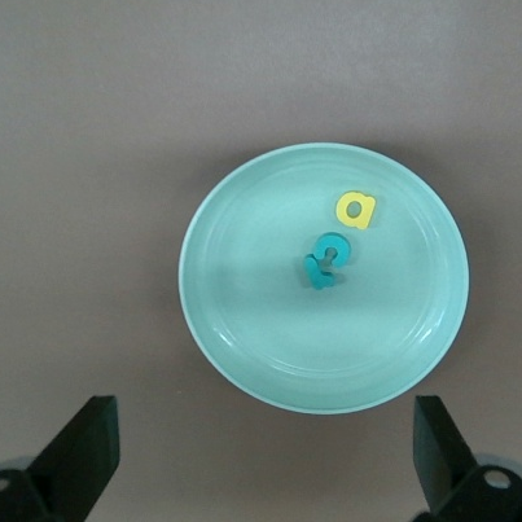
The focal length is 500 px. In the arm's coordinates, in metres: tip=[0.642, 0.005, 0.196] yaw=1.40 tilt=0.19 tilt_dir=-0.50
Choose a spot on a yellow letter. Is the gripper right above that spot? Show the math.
Yellow letter: pixel (360, 220)
Going straight down, the gripper lands at: (301, 230)
Error right in the image ≈ 0.042 m
Error up in the image ≈ 0.007 m
Image right, in the arm's axes = (cos(yaw), sin(yaw)) = (cos(1.40), sin(1.40)) = (0.170, 0.985)
Image up, in the arm's axes = (-sin(yaw), cos(yaw)) = (-0.985, 0.170)
Move = error right × image right + error up × image up = 0.042 × (0.170, 0.985) + 0.007 × (-0.985, 0.170) = (0.000, 0.043) m
Goal = tip + move = (0.642, 0.005) + (0.000, 0.043) = (0.642, 0.048) m
Length of the move = √(0.000² + 0.043²) = 0.043 m
Lined up (within 0.02 m)? 0.043 ≥ 0.02, so no
